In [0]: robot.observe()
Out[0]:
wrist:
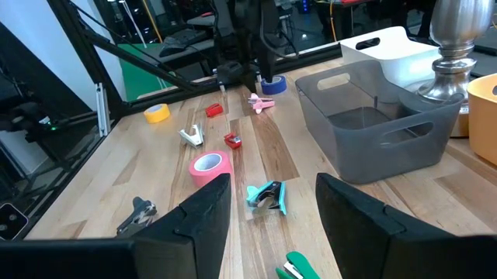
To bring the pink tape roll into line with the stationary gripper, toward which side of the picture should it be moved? Right.
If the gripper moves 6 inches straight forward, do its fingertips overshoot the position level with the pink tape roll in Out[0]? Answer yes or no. No.
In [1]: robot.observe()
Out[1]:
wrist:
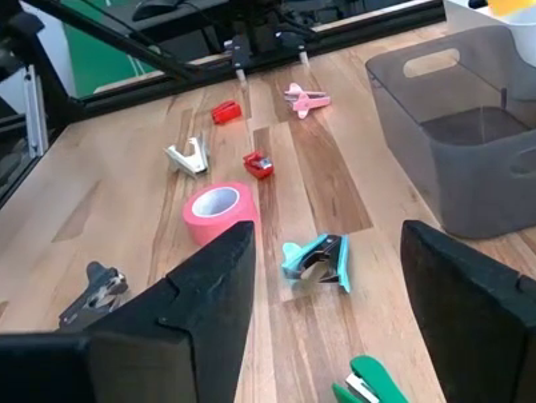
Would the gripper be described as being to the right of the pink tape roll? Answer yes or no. Yes.
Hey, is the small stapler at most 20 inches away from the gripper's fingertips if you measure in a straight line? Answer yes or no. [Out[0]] Yes.
